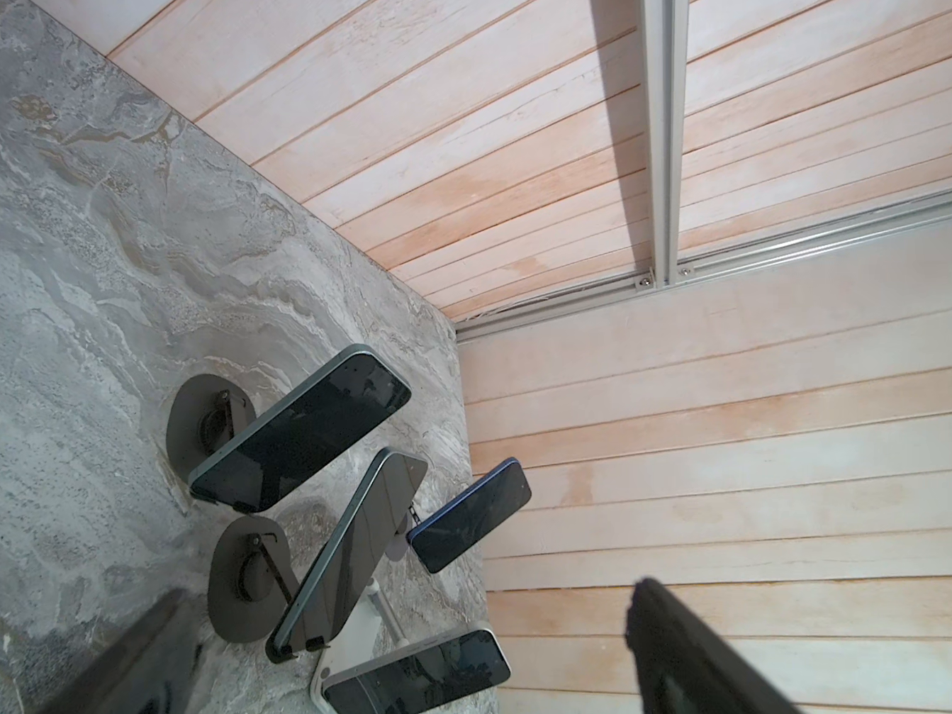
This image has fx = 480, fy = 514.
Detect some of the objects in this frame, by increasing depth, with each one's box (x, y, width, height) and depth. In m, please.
smartphone: [188, 345, 223, 168]; 0.306 m
smartphone: [267, 448, 160, 215]; 0.330 m
gray phone stand: [208, 515, 90, 128]; 0.362 m
gray phone stand: [167, 374, 89, 116]; 0.363 m
smartphone: [407, 457, 125, 117]; 0.527 m

